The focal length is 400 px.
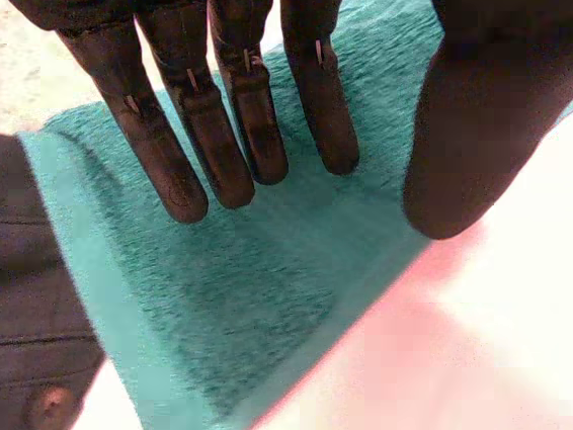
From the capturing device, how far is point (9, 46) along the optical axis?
1.563 ft

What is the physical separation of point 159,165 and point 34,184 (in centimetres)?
8.9

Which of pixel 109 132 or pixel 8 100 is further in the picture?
pixel 8 100

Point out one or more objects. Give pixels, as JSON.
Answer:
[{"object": "green towel", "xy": [250, 314]}]

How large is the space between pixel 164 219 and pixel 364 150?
91 millimetres

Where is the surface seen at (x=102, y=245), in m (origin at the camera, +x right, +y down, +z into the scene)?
(-0.080, 0.013, 0.176)

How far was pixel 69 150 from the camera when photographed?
0.19m

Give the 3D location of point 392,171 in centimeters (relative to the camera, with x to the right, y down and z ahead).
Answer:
(4.2, -1.7, 15.8)

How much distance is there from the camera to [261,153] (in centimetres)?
14.3

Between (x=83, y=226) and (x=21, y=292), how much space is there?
1.41 inches

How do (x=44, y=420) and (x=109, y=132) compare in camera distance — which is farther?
(x=109, y=132)

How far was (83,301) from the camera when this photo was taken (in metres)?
0.17

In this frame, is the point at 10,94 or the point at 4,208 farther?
the point at 10,94

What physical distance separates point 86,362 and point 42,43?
480 mm

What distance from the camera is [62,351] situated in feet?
0.50

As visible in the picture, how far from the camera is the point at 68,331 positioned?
0.521 ft

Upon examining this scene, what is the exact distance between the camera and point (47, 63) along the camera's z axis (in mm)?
498

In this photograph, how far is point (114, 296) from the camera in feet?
0.55
